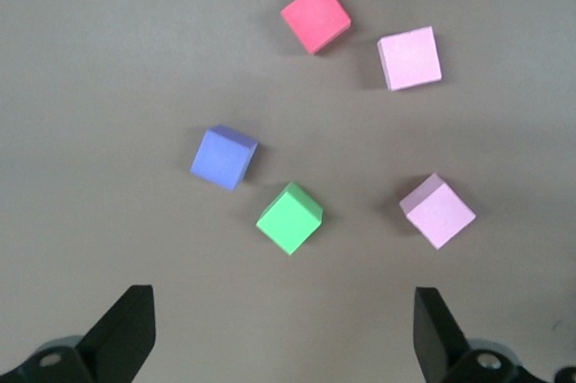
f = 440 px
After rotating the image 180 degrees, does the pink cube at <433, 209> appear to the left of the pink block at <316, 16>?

yes

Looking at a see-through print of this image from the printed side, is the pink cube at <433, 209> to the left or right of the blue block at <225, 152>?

right

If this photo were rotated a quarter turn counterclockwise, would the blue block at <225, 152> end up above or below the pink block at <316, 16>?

below

